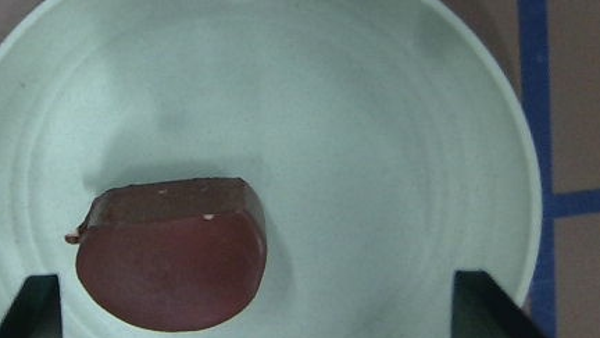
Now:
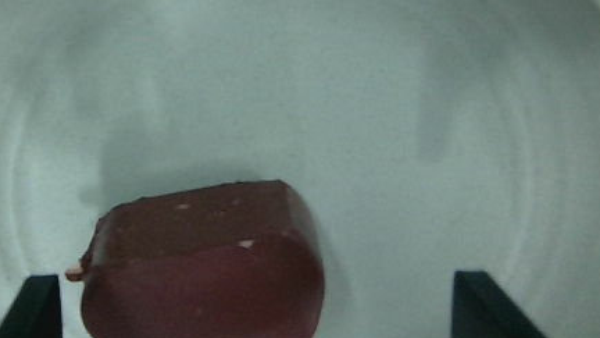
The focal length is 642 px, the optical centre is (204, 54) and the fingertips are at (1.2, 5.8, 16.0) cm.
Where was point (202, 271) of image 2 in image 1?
[173, 235]
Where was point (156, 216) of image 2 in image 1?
[140, 197]
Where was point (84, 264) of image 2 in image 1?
[80, 230]
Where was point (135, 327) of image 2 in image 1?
[117, 277]
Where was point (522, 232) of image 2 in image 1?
[432, 242]
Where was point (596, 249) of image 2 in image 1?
[488, 260]
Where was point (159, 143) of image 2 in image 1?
[148, 142]
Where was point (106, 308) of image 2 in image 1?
[96, 260]
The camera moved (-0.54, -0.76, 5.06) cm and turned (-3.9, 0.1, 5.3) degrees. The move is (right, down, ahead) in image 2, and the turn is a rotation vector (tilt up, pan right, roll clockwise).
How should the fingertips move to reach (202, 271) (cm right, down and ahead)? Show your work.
In image 1: (173, 235)
Lens distortion: small
With the camera's turn undone = (173, 235) rotated by (3.9, -0.1, -5.3) degrees = (187, 191)
Parallax in y = 191 - 271 = -80 px
Pixels from centre = 191 - 54 = 137 px
Depth = (focal length * move down - pixels from centre * move ahead) / parallax = (642 * (-0.76) - 137 * 5.06) / (-80) = (-487.92 - 693.22) / (-80) = -1181.14 / (-80) = 14.8 cm
Right of the camera = (x - centre x) * depth / focal length = (202 - 204) * 14.8 / 642 = 0.0 cm
Down from the camera = (y - centre y) * depth / focal length = (271 - 54) * 14.8 / 642 = 5.0 cm
From the fingertips = (right, down, depth) - fingertips = (0.0, 5.0, 14.8) - (1.2, 5.8, 16.0) = (-1.2, -0.8, -1.2) cm
Between the fingers? yes
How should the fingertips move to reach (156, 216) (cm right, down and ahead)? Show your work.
In image 1: (140, 197)
Lens distortion: small
With the camera's turn undone = (140, 197) rotated by (3.9, -0.1, -5.3) degrees = (151, 157)
Parallax in y = 157 - 216 = -59 px
Pixels from centre = 157 - 54 = 103 px
Depth = (focal length * move down - pixels from centre * move ahead) / parallax = (642 * (-0.76) - 103 * 5.06) / (-59) = (-487.92 - 521.18) / (-59) = -1009.1 / (-59) = 17.1 cm
Right of the camera = (x - centre x) * depth / focal length = (156 - 204) * 17.1 / 642 = -1.3 cm
Down from the camera = (y - centre y) * depth / focal length = (216 - 54) * 17.1 / 642 = 4.3 cm
From the fingertips = (right, down, depth) - fingertips = (-1.3, 4.3, 17.1) - (1.2, 5.8, 16.0) = (-2.5, -1.5, 1.1) cm
Between the fingers? maybe
